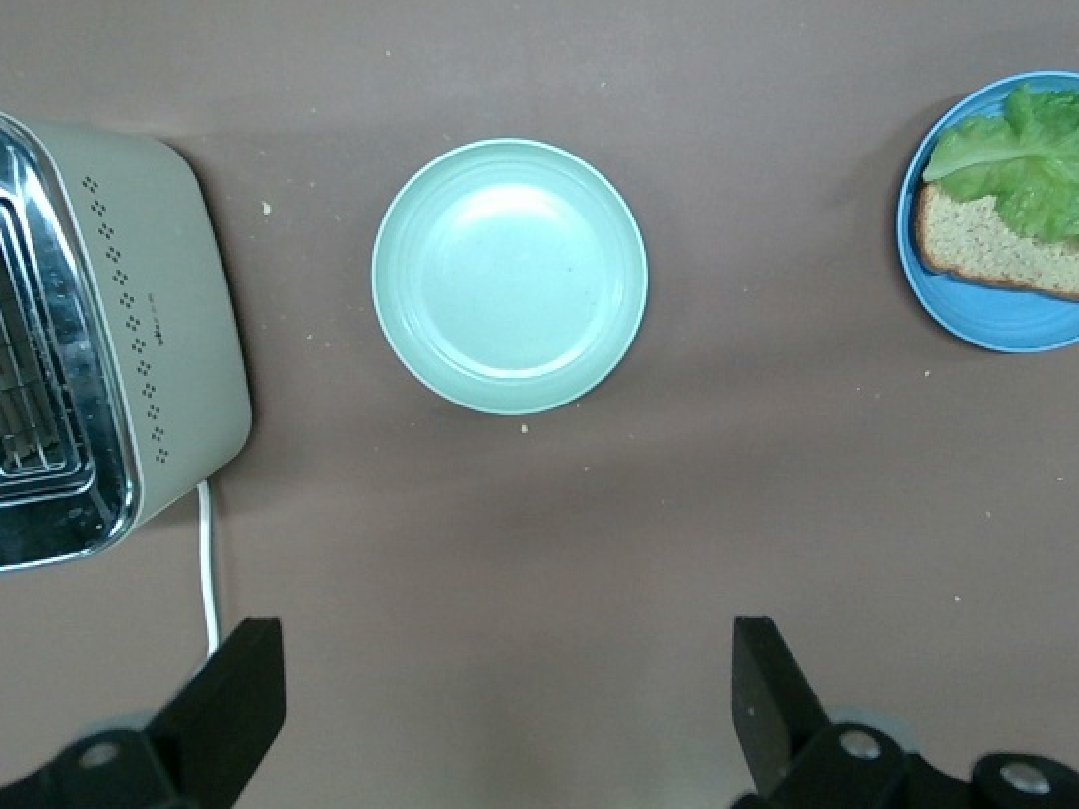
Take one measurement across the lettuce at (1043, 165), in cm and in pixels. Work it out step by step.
Actual span: about 10.4 cm
Endpoints: (1042, 240), (1045, 90)
Span in the image = sqrt((1045 - 1042)^2 + (240 - 90)^2) = 150 px
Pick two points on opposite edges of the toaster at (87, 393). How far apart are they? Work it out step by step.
Actual span: about 24.5 cm
Endpoints: (87, 126), (87, 554)
Span in the image = 554 - 126 = 428 px
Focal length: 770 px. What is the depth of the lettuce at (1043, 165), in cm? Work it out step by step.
Depth = focal length * actual span / span in the image = 770 * 10.4 / 150 = 53.4 cm
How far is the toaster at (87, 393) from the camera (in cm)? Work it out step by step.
Depth = focal length * actual span / span in the image = 770 * 24.5 / 428 = 44.1 cm
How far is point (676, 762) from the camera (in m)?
0.640
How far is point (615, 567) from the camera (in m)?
0.610
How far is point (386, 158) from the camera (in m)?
0.556
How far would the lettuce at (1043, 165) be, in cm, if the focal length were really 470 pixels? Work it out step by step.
Depth = focal length * actual span / span in the image = 470 * 10.4 / 150 = 32.6 cm
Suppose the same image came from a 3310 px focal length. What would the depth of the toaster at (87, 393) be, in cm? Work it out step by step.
Depth = focal length * actual span / span in the image = 3310 * 24.5 / 428 = 189.5 cm
